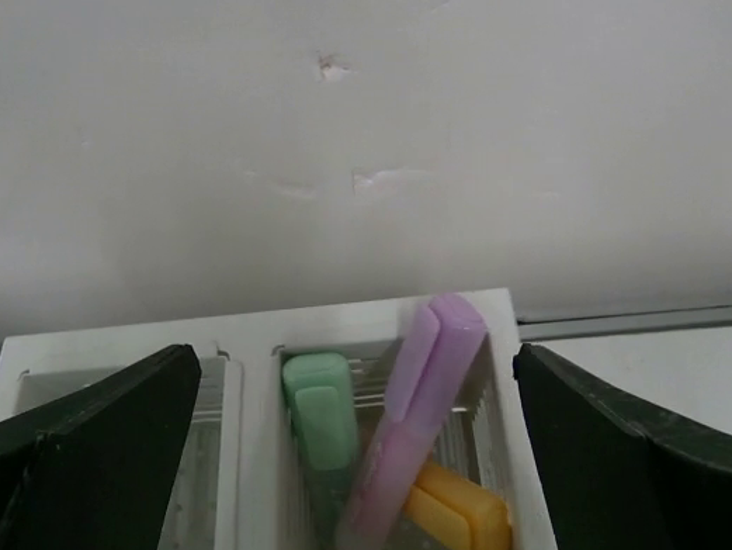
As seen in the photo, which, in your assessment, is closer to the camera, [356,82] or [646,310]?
[356,82]

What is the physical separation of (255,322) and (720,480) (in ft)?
0.525

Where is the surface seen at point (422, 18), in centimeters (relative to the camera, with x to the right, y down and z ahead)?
(1.9, -8.7, 18.8)

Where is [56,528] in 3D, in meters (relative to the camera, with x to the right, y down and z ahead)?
(-0.049, 0.040, 0.086)

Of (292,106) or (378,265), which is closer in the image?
(292,106)

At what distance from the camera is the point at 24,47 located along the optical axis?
7.61 inches

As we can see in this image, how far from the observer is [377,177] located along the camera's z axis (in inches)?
9.93

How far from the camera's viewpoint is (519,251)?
30.5cm

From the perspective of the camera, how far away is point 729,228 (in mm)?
293

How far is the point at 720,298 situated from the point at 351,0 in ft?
1.013

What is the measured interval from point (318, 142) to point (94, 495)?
169 mm

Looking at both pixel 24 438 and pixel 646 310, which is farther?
pixel 646 310

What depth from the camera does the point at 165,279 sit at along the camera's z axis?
1.040 feet

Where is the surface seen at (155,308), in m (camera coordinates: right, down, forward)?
(-0.131, 0.021, 0.344)

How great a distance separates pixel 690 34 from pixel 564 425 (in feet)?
0.530

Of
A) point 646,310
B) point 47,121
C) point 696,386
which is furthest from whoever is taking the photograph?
point 646,310

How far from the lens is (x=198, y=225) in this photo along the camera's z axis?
277 mm

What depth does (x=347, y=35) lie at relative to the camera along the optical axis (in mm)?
193

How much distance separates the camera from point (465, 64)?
0.204 metres

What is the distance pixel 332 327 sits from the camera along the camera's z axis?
195mm

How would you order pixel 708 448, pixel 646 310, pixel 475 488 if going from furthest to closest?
pixel 646 310, pixel 475 488, pixel 708 448

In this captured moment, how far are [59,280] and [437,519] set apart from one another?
0.833 ft

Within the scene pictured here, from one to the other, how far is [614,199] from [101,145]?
0.237 metres
